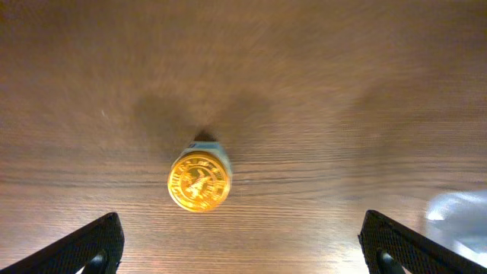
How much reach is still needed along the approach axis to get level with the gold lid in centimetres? I'd say 6 cm.
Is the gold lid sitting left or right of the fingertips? Looks like left.
